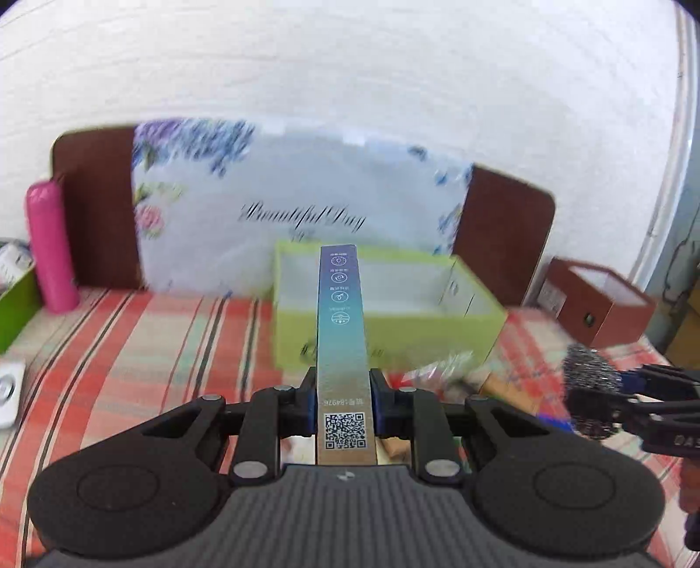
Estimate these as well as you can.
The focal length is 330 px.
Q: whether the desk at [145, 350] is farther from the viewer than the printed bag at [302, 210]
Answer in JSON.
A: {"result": false}
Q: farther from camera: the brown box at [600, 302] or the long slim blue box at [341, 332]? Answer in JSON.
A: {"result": "brown box"}
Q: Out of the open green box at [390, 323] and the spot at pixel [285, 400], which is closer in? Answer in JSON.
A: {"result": "spot at pixel [285, 400]"}
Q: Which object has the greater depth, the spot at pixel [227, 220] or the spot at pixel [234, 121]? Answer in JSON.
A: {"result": "spot at pixel [227, 220]"}
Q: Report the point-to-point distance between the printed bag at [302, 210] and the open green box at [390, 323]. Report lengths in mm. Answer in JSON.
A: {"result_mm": 202}
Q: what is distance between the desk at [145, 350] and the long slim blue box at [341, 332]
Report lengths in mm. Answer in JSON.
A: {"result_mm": 314}
